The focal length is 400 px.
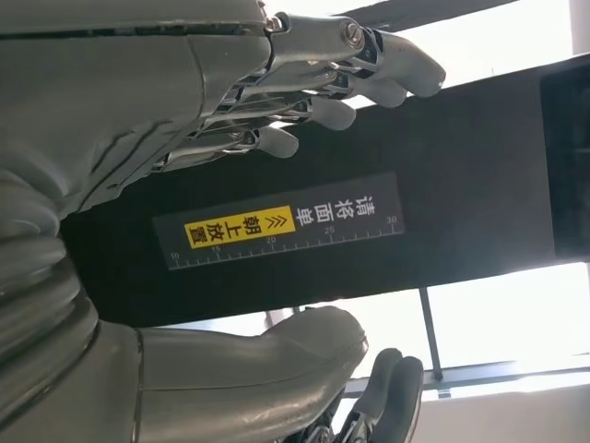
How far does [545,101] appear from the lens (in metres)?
0.24

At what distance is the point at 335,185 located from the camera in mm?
284

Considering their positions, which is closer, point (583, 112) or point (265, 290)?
point (583, 112)

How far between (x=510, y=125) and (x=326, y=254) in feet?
0.51

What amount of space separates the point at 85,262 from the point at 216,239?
0.399ft

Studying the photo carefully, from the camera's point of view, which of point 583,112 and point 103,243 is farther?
point 103,243

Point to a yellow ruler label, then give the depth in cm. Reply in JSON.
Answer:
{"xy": [283, 222], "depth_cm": 30.2}

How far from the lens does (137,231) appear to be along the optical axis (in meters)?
0.33

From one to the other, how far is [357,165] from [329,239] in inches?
2.32

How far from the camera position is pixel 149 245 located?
33.3 centimetres

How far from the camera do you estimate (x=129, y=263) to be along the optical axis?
1.122 ft

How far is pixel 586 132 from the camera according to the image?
0.24 metres

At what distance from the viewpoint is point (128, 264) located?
0.34m

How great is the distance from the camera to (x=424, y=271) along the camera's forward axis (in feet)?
0.94

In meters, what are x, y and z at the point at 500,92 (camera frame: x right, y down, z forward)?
(0.131, -0.082, 0.242)

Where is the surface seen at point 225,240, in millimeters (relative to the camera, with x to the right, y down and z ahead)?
(-54, 15, 317)

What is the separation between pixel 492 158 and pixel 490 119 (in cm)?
2.5
